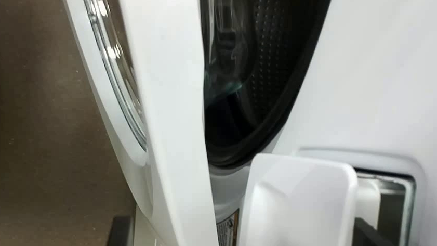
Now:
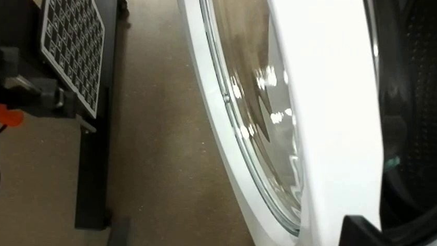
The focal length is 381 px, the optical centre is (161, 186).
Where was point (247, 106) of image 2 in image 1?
[113, 24]
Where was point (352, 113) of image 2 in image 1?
[178, 19]
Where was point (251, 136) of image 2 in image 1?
[117, 58]
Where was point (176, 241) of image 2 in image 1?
[52, 174]
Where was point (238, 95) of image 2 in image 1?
[104, 13]
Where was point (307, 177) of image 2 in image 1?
[139, 85]
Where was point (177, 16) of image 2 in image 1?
out of view
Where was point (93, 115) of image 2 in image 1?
out of view
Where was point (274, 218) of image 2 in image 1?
[137, 143]
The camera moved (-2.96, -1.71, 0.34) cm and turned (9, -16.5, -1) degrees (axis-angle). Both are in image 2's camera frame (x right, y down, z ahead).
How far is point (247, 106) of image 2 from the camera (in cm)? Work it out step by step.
Match in image 1: (113, 24)
Lens distortion: small
Without the rotation = (113, 24) rotated by (-9, 16.5, 1) degrees = (226, 90)
Shift in x = 226 - 247 = -21 px
Pixels from centre = 226 - 161 = 65 px
Depth = (focal length * move right - pixels from centre * move ahead) / shift = (381 * (-2.96) - 65 * 0.34) / (-21) = (-1127.76 - 22.1) / (-21) = -1149.86 / (-21) = 54.8 cm
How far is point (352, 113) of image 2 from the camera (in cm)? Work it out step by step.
Match in image 1: (178, 19)
Lens distortion: small
Without the rotation = (178, 19) rotated by (-9, 16.5, 1) degrees = (291, 81)
Shift in x = 291 - 352 = -61 px
Pixels from centre = 291 - 161 = 130 px
Depth = (focal length * move right - pixels from centre * move ahead) / shift = (381 * (-2.96) - 130 * 0.34) / (-61) = (-1127.76 - 44.2) / (-61) = -1171.96 / (-61) = 19.2 cm
